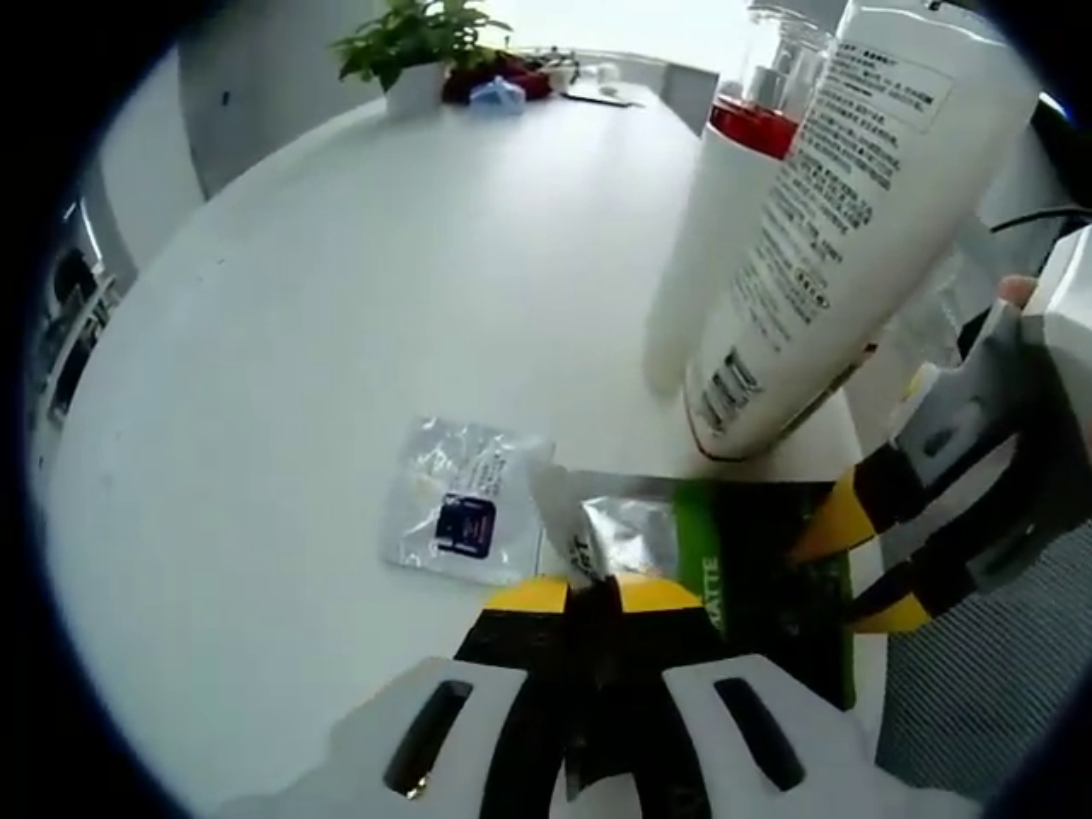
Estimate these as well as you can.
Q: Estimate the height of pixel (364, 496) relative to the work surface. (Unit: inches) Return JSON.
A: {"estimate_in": 0.0}
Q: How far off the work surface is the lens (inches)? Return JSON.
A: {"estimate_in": 5.3}
